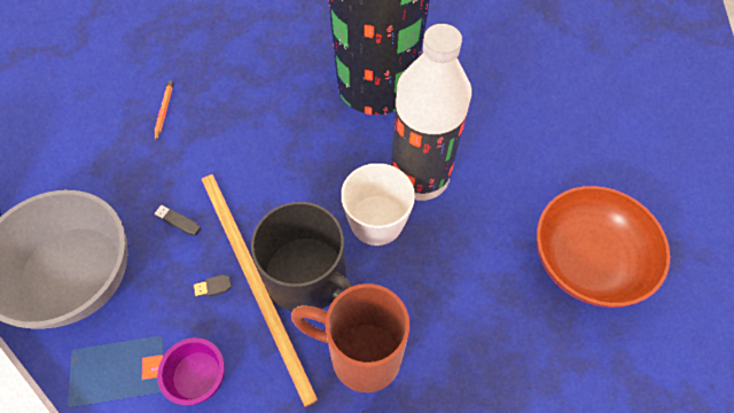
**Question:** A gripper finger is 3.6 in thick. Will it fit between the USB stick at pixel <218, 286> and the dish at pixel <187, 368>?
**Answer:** nope

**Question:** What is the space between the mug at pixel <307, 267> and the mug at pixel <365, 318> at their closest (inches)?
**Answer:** 0.3 in

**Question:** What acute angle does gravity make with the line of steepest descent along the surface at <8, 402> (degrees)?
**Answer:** 90 deg

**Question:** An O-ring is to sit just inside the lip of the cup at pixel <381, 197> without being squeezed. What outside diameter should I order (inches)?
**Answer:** 2.7 in

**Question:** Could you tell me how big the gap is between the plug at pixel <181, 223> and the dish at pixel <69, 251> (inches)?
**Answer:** 1.6 in

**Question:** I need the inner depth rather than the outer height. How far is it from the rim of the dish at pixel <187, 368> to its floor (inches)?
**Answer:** 0.8 in

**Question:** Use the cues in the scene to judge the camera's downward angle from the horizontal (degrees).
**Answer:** 62 deg

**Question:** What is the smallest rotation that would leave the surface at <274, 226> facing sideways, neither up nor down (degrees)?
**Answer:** 0 deg

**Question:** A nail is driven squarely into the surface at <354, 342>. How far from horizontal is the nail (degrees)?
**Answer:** 90 deg

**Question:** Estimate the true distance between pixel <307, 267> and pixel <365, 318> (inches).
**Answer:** 3.4 in

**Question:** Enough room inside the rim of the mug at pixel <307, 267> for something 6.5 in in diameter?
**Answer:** nope

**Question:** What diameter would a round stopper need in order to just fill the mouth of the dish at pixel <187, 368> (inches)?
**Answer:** 2.0 in

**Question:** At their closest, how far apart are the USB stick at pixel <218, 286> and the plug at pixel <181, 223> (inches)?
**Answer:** 2.0 in

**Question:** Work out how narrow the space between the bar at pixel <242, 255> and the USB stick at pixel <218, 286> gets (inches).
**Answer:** 0.6 in

